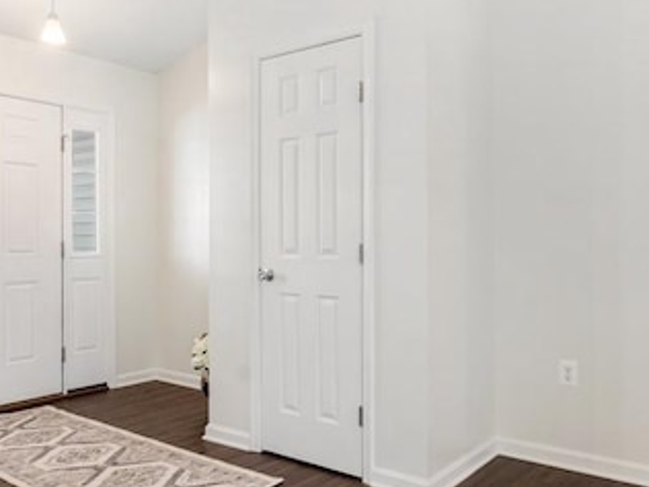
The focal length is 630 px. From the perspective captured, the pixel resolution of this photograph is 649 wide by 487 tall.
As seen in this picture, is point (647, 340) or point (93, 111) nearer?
point (647, 340)

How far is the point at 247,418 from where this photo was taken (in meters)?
3.42

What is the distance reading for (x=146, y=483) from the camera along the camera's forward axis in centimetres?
295

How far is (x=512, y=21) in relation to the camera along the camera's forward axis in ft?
10.5

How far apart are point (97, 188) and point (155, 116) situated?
2.61ft

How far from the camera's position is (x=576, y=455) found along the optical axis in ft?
9.77

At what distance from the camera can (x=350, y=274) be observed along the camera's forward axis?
297cm

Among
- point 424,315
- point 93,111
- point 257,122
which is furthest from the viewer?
point 93,111

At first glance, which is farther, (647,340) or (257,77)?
(257,77)

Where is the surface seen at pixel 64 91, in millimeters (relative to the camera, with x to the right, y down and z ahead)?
(-1865, -1100, 4740)

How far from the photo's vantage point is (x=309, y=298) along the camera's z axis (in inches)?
124

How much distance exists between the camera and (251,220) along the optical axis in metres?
3.38

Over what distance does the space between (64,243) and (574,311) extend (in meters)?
3.56

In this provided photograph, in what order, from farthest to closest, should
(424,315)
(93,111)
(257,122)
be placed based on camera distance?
1. (93,111)
2. (257,122)
3. (424,315)

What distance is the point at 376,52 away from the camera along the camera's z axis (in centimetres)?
288

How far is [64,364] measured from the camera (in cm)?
471

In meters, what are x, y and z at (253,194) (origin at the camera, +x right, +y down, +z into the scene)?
(-0.36, -0.26, 3.37)

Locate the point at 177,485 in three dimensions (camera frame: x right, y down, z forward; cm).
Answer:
(-66, 110, 292)

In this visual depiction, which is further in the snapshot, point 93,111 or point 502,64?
point 93,111

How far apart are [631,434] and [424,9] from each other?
2154mm

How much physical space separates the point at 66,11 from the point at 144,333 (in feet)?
8.07

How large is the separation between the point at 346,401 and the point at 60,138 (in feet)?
10.00

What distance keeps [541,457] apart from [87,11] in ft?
12.6
